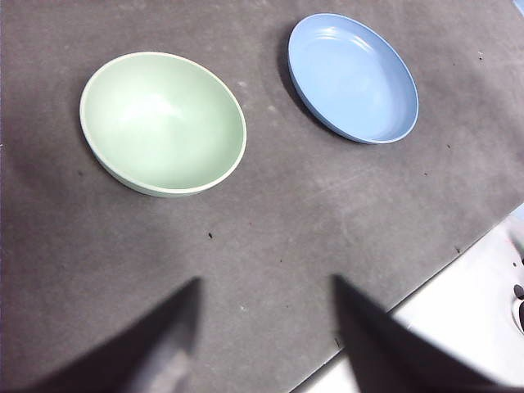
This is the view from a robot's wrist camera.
Give the fingertip-relative position of the green bowl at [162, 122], gripper frame.
Answer:
To get to the green bowl: 4.1 inches to the left, 0.5 inches up and 10.2 inches forward.
Give the fingertip-relative position of the blue plate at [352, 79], gripper frame.
Answer:
To get to the blue plate: 4.5 inches to the right, 1.7 inches up and 16.8 inches forward.
